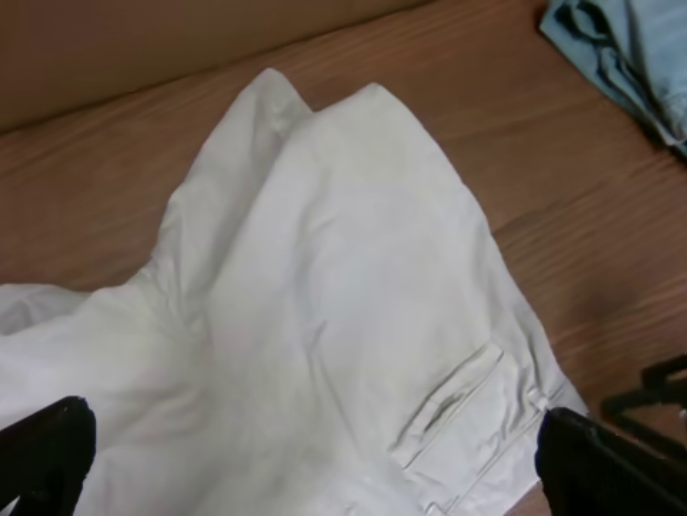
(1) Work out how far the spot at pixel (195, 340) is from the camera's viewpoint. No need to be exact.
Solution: 41 cm
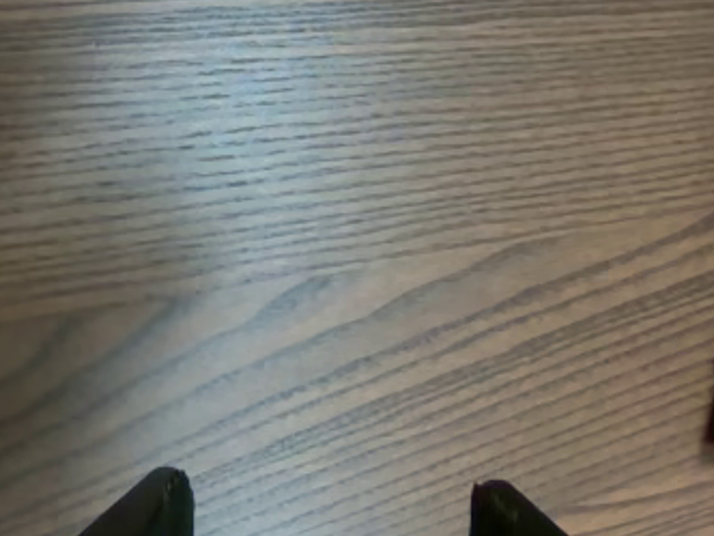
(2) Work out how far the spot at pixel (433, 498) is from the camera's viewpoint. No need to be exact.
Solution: 28 cm
